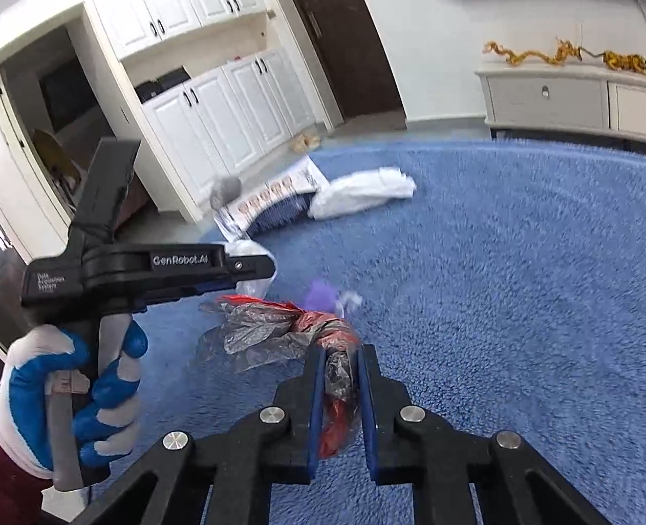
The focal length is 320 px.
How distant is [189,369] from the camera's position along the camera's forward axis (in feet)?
0.790

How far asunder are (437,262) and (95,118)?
3755 millimetres

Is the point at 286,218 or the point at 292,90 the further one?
the point at 292,90

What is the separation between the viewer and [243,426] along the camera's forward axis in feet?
0.241

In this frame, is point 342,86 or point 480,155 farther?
point 342,86

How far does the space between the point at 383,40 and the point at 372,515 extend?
2076 millimetres

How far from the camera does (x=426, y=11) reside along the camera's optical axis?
1.245m

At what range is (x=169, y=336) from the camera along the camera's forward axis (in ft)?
0.953

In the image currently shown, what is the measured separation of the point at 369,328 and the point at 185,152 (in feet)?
7.091

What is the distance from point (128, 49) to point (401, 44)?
175.9cm

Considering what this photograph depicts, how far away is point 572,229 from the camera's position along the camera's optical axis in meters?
0.190

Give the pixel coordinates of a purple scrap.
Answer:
[322, 296]

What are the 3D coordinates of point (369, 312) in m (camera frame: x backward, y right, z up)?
(-0.216, 0.032, -0.035)

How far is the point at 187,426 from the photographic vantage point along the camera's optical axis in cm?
19.4

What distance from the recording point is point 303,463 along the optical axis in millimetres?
65

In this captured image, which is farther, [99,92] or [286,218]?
[99,92]

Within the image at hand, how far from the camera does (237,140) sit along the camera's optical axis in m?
2.236

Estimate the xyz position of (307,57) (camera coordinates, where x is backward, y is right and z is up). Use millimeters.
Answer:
(-2392, -163, 1843)
